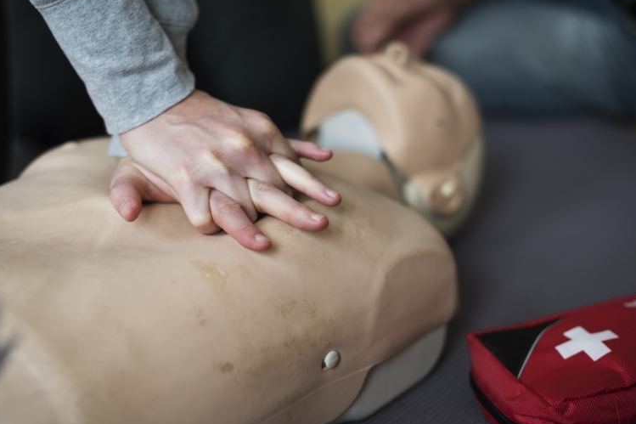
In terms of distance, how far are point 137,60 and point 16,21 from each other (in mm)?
781

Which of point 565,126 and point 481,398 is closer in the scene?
point 481,398

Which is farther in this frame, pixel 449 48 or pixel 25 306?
pixel 449 48

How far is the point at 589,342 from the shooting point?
664mm

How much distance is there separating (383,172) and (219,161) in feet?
1.12

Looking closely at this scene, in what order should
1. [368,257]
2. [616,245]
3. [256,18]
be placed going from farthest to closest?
[256,18]
[616,245]
[368,257]

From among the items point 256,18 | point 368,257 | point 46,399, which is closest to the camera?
point 46,399

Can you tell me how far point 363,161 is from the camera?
90 cm

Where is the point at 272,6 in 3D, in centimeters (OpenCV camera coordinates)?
(-11, -50, 151)

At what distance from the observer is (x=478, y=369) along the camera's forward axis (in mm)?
702

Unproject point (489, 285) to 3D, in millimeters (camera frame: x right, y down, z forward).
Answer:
(280, 121, 1001)

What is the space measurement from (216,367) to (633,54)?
140 centimetres

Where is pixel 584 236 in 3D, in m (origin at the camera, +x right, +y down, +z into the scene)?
(0.50, 0.05, 1.15)

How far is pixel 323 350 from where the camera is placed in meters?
0.61

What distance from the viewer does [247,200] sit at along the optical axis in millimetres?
632

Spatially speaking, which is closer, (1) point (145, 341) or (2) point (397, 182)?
(1) point (145, 341)

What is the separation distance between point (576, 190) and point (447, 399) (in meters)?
0.75

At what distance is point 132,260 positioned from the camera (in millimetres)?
572

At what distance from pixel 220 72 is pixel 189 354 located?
104 cm

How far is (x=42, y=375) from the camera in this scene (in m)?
0.46

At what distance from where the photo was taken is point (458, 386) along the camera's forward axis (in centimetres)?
78

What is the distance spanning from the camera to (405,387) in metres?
0.77

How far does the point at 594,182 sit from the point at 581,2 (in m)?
0.61
